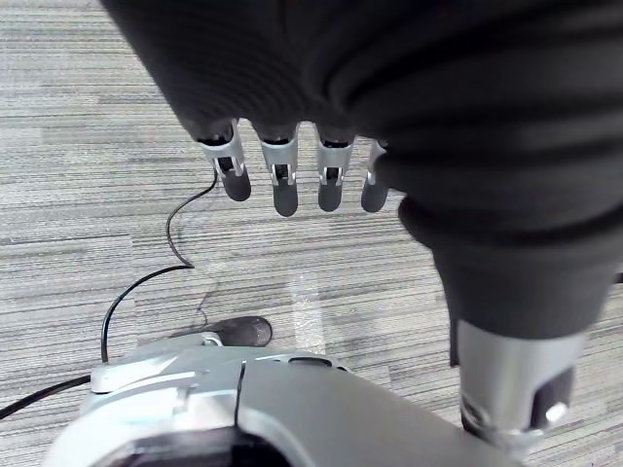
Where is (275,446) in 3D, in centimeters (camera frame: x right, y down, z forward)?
(-1.3, 5.9, 8.5)

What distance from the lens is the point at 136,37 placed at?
0.066 m

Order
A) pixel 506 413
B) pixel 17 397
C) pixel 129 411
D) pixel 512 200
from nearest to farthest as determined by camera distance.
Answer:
pixel 512 200
pixel 506 413
pixel 129 411
pixel 17 397

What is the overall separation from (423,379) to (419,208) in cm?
67.5

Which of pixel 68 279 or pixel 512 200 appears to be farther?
pixel 68 279

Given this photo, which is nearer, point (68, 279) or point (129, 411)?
point (129, 411)

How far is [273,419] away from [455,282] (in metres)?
0.066

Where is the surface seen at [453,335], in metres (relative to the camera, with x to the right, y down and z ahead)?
(0.038, 0.026, 0.084)

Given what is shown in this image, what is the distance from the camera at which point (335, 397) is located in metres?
0.097

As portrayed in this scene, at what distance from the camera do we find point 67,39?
551 millimetres

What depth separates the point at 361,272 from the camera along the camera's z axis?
24.94 inches

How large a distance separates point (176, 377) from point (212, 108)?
0.317ft

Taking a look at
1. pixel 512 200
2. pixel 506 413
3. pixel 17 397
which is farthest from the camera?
pixel 17 397

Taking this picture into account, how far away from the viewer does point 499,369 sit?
7.6 centimetres

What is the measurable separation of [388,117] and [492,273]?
41 mm

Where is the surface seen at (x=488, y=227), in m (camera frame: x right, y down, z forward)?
(0.035, -0.003, 0.061)

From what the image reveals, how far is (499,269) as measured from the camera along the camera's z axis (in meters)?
0.064

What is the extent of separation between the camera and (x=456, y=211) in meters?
0.064

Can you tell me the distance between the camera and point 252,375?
0.103m

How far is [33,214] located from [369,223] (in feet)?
2.057

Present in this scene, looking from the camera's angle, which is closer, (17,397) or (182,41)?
(182,41)

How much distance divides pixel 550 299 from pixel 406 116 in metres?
0.049

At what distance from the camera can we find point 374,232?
2.134ft
